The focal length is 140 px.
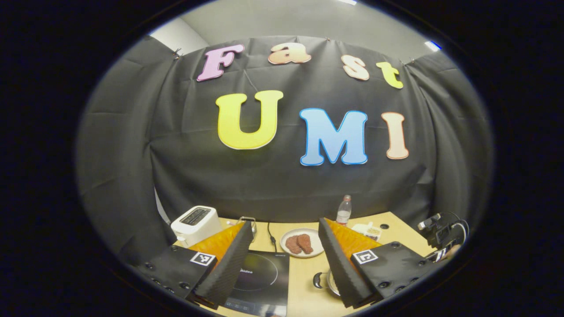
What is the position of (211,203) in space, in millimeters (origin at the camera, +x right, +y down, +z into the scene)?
(-401, 286, 702)

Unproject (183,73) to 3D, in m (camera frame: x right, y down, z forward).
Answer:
(-0.705, -0.708, 0.642)

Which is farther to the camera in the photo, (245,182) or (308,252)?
(245,182)

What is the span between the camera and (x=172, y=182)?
2.191 ft

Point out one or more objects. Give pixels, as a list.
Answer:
- induction cooktop (260, 281)

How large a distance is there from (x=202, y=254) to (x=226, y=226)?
70.3cm

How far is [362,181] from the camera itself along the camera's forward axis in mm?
631

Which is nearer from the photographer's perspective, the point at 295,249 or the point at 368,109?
the point at 295,249

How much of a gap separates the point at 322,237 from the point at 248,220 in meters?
0.675

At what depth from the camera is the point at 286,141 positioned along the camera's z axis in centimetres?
64.2

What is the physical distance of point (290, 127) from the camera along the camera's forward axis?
2.074ft

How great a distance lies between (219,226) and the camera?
53.0 cm

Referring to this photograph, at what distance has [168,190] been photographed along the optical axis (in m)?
0.658

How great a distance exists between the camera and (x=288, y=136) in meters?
0.638

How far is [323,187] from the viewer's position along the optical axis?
65.7 cm

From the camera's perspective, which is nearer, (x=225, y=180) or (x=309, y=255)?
(x=309, y=255)

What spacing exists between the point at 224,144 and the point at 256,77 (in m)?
0.443

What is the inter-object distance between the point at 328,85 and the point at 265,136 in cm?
45.1
